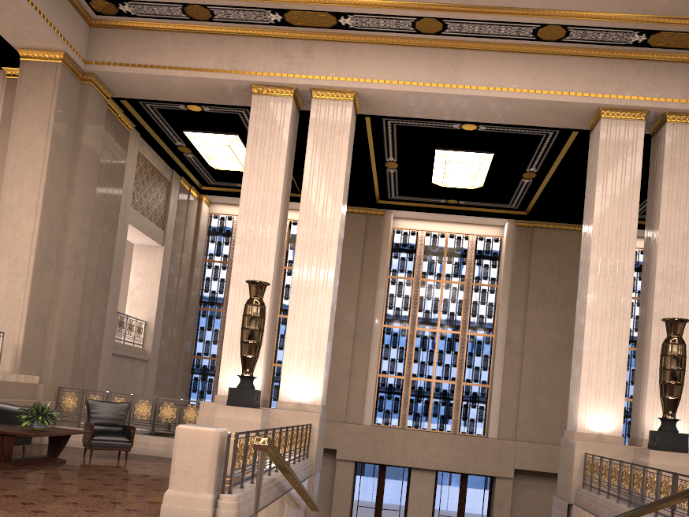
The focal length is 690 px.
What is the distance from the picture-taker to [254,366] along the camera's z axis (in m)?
9.95

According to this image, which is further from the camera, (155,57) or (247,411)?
(155,57)

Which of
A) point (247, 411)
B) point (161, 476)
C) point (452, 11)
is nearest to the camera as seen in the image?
point (161, 476)

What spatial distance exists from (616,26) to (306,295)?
247 inches

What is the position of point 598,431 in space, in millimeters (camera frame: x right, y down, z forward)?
(3980, 2689, 10552)

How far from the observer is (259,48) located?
40.2 ft

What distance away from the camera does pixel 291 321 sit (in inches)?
447

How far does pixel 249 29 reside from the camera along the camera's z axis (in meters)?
12.3

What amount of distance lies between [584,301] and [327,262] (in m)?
4.21

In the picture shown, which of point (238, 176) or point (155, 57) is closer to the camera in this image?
point (155, 57)

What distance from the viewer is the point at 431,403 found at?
59.1 feet

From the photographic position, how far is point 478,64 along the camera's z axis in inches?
467

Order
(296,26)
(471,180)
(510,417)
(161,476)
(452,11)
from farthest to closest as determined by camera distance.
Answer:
(510,417)
(471,180)
(296,26)
(452,11)
(161,476)

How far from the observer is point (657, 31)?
1102cm

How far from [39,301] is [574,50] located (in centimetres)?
958

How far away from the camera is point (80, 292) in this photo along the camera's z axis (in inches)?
489

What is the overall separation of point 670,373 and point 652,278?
227 centimetres

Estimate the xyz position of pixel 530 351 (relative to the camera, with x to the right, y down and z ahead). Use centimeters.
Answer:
(472, 234, 1745)

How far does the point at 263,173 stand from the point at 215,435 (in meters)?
6.77

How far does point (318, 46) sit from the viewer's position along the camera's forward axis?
479 inches

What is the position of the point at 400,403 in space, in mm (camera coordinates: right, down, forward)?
(1497, 3822, 18087)

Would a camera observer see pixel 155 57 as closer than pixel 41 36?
No

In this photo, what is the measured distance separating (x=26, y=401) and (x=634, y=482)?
29.3 ft
